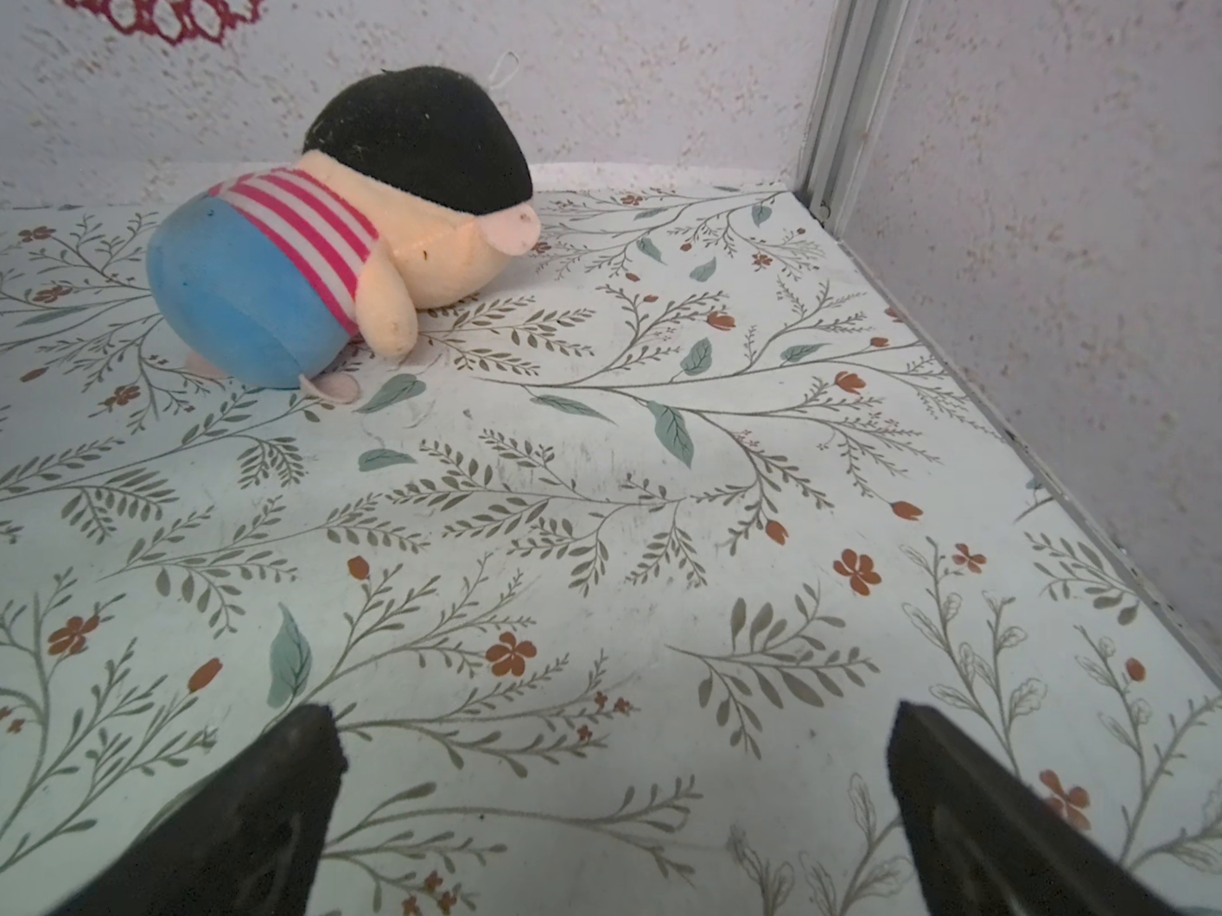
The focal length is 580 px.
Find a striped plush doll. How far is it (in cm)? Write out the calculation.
Pixel: (308, 255)
Edges: (193, 355), (510, 130)
Size in the image = √((510 - 193)² + (355 - 130)²) = 389 px
Physical size ≈ 16.7 cm
Distance = focal length × physical size / size in the image = 580 × 16.7 / 389 = 24.9 cm
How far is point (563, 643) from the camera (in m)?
0.189
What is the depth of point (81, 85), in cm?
37.8
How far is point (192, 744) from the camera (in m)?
0.164
